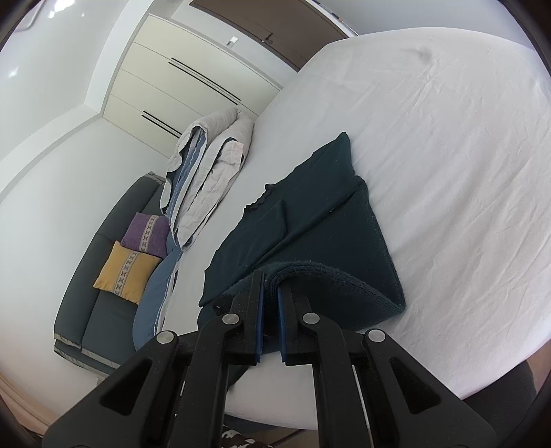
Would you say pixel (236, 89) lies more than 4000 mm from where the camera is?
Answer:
No
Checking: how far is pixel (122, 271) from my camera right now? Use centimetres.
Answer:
Close to 116 cm.
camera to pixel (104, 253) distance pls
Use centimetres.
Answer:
It's about 126 cm away.
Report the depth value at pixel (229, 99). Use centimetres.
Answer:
It's about 209 cm away.
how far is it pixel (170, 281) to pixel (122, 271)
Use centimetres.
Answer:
Around 46 cm.
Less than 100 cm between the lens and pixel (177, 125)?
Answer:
No
